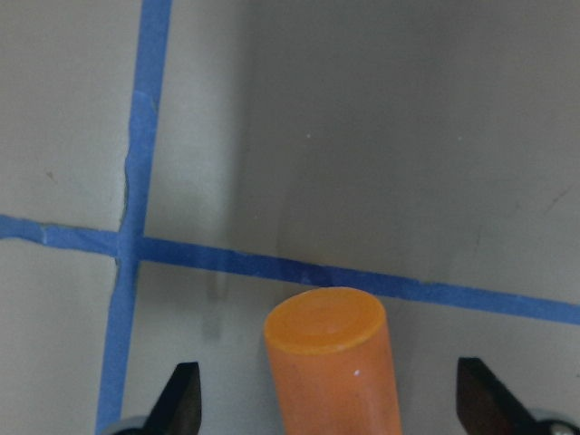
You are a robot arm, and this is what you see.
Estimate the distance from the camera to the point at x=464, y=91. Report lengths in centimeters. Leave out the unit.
15.8
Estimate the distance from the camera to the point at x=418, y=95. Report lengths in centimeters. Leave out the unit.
15.7
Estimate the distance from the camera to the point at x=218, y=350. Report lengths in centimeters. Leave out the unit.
17.7
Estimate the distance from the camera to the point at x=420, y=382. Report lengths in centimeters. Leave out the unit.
18.9
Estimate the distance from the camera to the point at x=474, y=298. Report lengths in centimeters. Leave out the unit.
18.1
